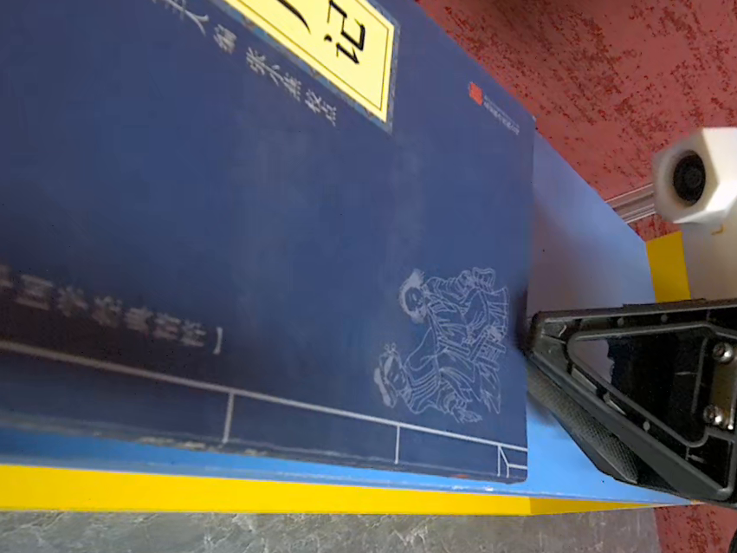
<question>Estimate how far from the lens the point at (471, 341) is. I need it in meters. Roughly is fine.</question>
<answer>0.19 metres</answer>
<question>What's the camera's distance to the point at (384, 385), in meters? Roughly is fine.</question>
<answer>0.16 metres</answer>
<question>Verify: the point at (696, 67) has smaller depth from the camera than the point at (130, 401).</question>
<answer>No</answer>
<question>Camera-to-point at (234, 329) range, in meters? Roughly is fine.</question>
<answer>0.13 metres</answer>
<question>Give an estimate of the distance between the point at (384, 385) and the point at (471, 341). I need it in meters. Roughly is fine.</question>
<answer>0.04 metres</answer>
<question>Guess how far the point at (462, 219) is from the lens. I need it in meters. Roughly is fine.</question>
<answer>0.20 metres</answer>
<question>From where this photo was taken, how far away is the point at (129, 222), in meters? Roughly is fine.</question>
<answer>0.12 metres</answer>
